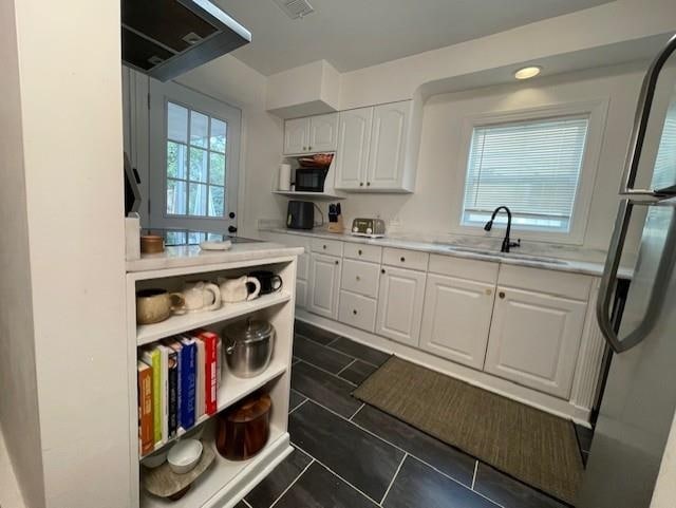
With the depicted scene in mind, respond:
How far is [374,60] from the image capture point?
2477 millimetres

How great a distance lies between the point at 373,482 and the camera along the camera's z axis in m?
1.20

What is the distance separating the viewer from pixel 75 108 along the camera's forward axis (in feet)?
1.93

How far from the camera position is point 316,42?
7.48ft

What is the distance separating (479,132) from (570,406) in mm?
2133

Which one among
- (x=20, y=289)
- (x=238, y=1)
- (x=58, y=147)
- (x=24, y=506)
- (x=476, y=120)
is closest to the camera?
(x=58, y=147)

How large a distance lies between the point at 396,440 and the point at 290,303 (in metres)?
0.91

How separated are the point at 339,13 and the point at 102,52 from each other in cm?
185

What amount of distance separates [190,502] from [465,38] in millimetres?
3076

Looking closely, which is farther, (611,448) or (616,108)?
(616,108)

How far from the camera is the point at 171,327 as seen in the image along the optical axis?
2.68ft

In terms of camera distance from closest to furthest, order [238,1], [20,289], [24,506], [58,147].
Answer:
1. [58,147]
2. [20,289]
3. [24,506]
4. [238,1]

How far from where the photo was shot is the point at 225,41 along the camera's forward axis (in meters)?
1.02

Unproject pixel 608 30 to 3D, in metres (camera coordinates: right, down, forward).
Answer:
(1.62, -1.34, 1.67)

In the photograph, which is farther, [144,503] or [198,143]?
[198,143]

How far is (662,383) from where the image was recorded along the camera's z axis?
1.93ft

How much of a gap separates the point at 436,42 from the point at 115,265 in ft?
8.43

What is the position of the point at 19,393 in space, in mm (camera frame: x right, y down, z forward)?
(-906, 397, 794)

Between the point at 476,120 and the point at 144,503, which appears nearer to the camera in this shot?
the point at 144,503

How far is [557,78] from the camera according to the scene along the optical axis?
2.10 metres

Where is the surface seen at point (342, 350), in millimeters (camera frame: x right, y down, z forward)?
(40, 800, 2324)

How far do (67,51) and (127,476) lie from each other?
1.06 meters

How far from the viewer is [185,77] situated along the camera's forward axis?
2273 millimetres
